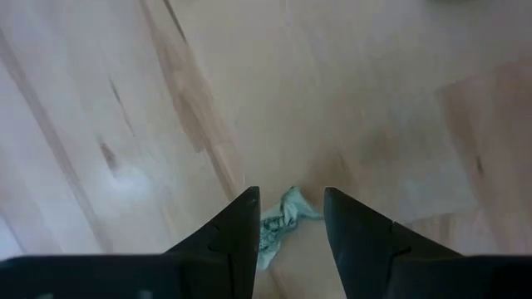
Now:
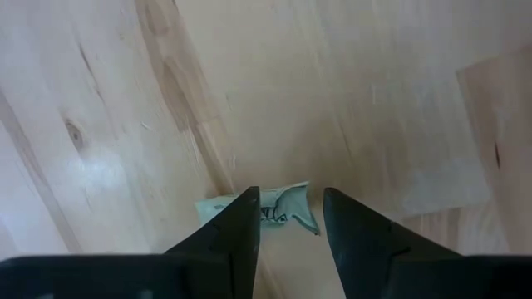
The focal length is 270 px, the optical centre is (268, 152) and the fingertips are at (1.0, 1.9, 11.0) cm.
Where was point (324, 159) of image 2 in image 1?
[321, 173]
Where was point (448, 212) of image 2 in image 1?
[439, 217]
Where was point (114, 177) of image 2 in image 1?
[142, 193]
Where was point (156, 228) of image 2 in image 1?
[180, 236]
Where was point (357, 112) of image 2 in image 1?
[348, 132]
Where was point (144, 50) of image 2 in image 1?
[163, 84]
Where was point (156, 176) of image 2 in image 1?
[178, 191]
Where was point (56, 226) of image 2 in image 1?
[93, 232]
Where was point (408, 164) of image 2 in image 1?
[397, 175]
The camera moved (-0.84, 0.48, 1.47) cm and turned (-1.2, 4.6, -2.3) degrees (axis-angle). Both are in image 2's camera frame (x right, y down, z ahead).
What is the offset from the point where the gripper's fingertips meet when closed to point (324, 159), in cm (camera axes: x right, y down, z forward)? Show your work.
Same point in image 1: (321, 173)
Lens distortion: small
With the camera's turn undone = (321, 173) rotated by (1.2, -4.6, 2.3) degrees = (298, 169)
Disparity in x = 298 - 324 = -26 px
Pixels from centre = 298 - 268 = 30 px
Depth = (focal length * move right - pixels from centre * move ahead) / disparity = (270 * (-0.84) - 30 * 1.47) / (-26) = (-226.8 - 44.1) / (-26) = -270.9 / (-26) = 10.4 cm
Right of the camera = (x - centre x) * depth / focal length = (324 - 268) * 10.4 / 270 = 2.2 cm
Down from the camera = (y - centre y) * depth / focal length = (159 - 152) * 10.4 / 270 = 0.3 cm
From the fingertips = (right, down, depth) - fingertips = (2.2, 0.3, 10.4) - (1.0, 1.9, 11.0) = (1.2, -1.6, -0.6) cm
Between the fingers? maybe
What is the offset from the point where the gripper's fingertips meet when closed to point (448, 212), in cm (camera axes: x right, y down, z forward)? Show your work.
Same point in image 1: (439, 217)
Lens distortion: small
With the camera's turn undone = (439, 217) rotated by (1.2, -4.6, 2.3) degrees = (407, 214)
Disparity in x = 407 - 448 = -41 px
Pixels from centre = 407 - 268 = 139 px
Depth = (focal length * move right - pixels from centre * move ahead) / disparity = (270 * (-0.84) - 139 * 1.47) / (-41) = (-226.8 - 204.33) / (-41) = -431.13 / (-41) = 10.5 cm
Right of the camera = (x - centre x) * depth / focal length = (448 - 268) * 10.5 / 270 = 7.0 cm
Down from the camera = (y - centre y) * depth / focal length = (212 - 152) * 10.5 / 270 = 2.3 cm
From the fingertips = (right, down, depth) - fingertips = (7.0, 2.3, 10.5) - (1.0, 1.9, 11.0) = (6.0, 0.4, -0.5) cm
Between the fingers? no
